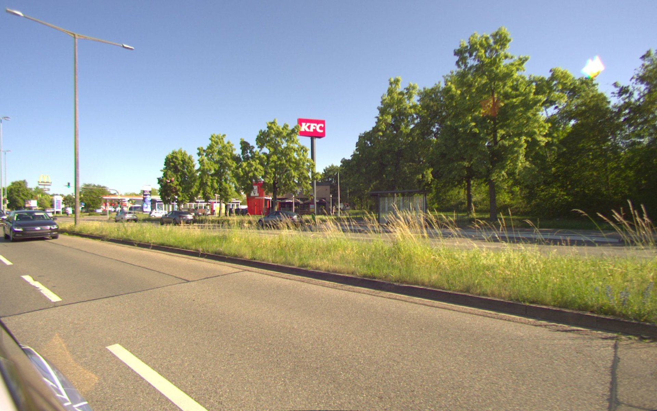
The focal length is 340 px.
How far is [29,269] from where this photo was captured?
852 centimetres

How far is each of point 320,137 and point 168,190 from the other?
25.9 m

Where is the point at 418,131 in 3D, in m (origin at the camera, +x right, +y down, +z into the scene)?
(8.19, -6.13, 29.37)

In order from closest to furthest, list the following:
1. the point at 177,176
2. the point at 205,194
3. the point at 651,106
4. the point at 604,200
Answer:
the point at 651,106
the point at 604,200
the point at 205,194
the point at 177,176

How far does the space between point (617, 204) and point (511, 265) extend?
23829 mm

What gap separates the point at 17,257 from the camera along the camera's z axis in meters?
10.9

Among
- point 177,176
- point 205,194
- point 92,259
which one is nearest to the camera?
point 92,259

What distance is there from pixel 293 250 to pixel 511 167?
1709cm

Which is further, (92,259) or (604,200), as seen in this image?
(604,200)

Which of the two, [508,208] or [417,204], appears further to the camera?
[508,208]

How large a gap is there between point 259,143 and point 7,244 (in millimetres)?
26585

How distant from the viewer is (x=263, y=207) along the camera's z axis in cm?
6123

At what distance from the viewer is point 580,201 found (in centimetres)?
2608

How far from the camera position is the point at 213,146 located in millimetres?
46972

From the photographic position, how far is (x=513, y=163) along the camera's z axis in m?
20.1

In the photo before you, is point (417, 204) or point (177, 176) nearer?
point (417, 204)

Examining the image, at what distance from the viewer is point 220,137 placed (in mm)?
48793

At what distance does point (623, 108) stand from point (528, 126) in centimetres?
766

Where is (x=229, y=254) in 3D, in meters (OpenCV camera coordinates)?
(-2.53, 1.31, 9.19)

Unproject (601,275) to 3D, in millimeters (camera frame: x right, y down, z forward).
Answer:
(4267, 1053, 5231)

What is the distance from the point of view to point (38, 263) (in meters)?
9.41

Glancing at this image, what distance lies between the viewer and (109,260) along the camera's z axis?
9.83m

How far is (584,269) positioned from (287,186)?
39.6 m
